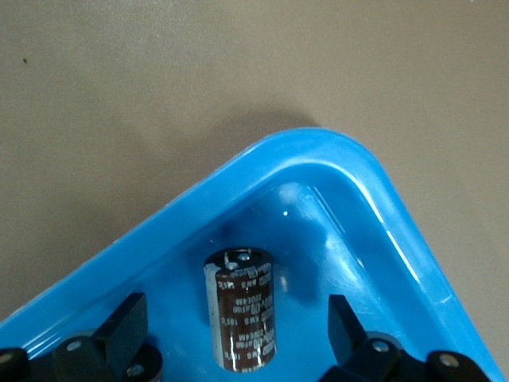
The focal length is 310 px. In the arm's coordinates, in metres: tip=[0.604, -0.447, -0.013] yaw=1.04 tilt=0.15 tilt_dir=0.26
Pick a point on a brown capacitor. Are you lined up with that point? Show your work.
Brown capacitor: pixel (242, 319)
Spot straight below the gripper: (237, 311)
Offset right in the picture ≈ 0.001 m
Offset up in the picture ≈ 0.018 m, ignoring height (the point only appears below the landing spot because of the viewpoint)
Picture right, in the arm's axes = (cos(yaw), sin(yaw)) = (cos(1.04), sin(1.04)) = (0.506, 0.862)
Picture up, in the arm's axes = (-sin(yaw), cos(yaw)) = (-0.862, 0.506)
Move = offset right × picture right + offset up × picture up = 0.001 × (0.506, 0.862) + 0.018 × (-0.862, 0.506) = (-0.015, 0.010) m
Goal = tip + move = (0.604, -0.447) + (-0.015, 0.010) = (0.589, -0.437) m
Distance to move = √((-0.015)² + 0.010²) = 0.018 m
Lined up (within 0.02 m)? 0.018 < 0.02, so yes
